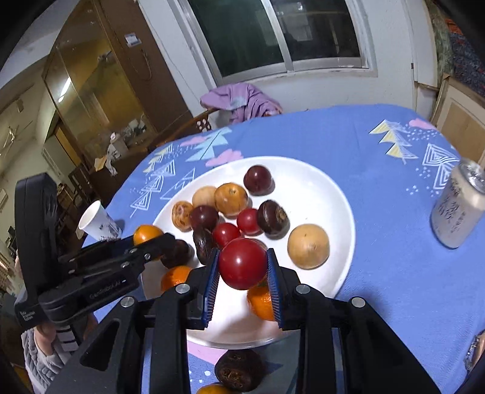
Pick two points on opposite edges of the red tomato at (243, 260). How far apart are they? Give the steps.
Physical size ≈ 3.2 cm
Endpoints: (243, 237), (243, 290)
Size in the image = 290 − 237 = 53 px
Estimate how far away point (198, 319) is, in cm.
6.1
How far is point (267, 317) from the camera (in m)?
0.129
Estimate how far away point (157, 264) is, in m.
0.218
